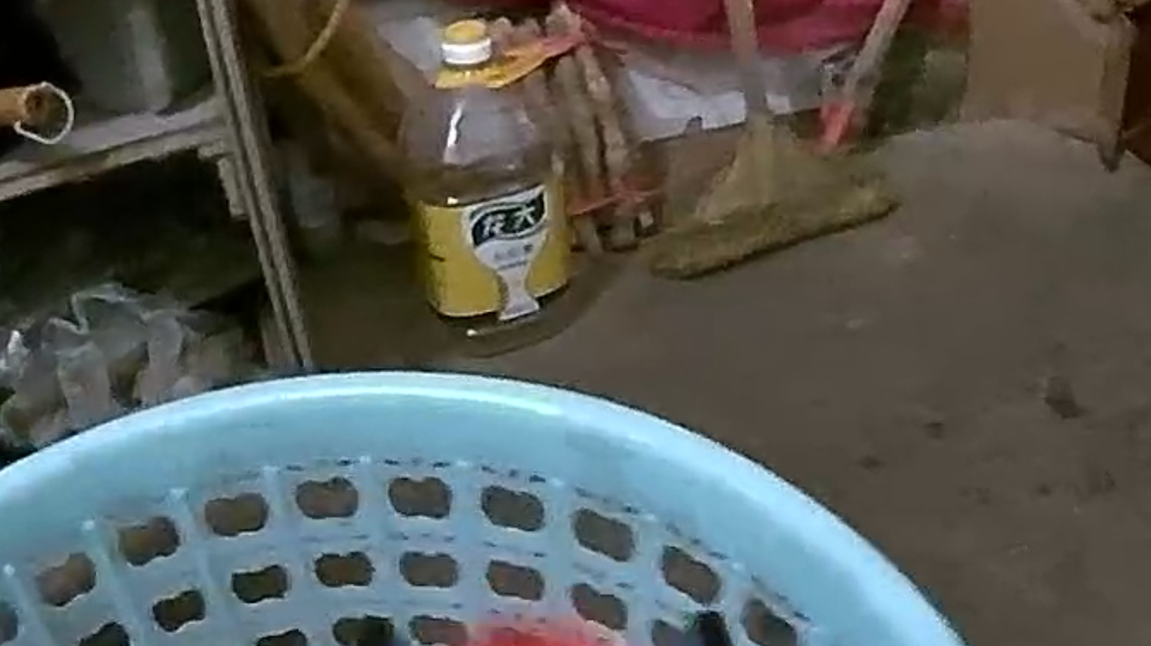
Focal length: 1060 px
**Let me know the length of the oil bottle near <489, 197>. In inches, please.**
13.5 in

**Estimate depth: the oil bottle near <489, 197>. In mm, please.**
1024 mm

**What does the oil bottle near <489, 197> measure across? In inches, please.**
5.9 in

